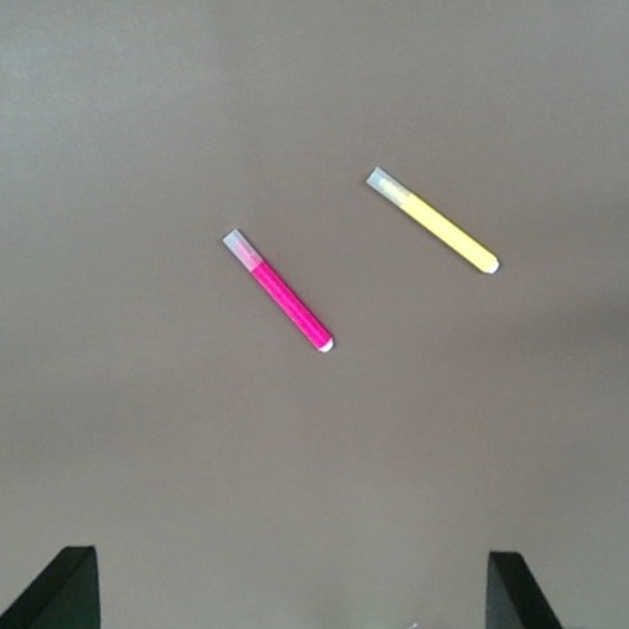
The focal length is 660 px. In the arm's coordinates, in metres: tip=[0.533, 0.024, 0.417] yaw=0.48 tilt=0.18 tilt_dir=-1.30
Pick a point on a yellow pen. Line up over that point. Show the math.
Yellow pen: pixel (380, 181)
Where the gripper would land: (342, 254)
Offset right in the image: about 0.033 m
Offset up in the image: about 0.062 m
Image right, in the arm's axes = (cos(yaw), sin(yaw)) = (cos(0.48), sin(0.48)) = (0.887, 0.462)
Image up, in the arm's axes = (-sin(yaw), cos(yaw)) = (-0.462, 0.887)
Move = offset right * image right + offset up * image up = 0.033 * (0.887, 0.462) + 0.062 * (-0.462, 0.887) = (0.001, 0.070) m
New position = tip + move = (0.533, 0.024) + (0.001, 0.070) = (0.534, 0.094) m
Distance to move = sqrt(0.001^2 + 0.070^2) = 0.070 m
Already lined up (within 0.02 m)? 0.070 >= 0.02, so no
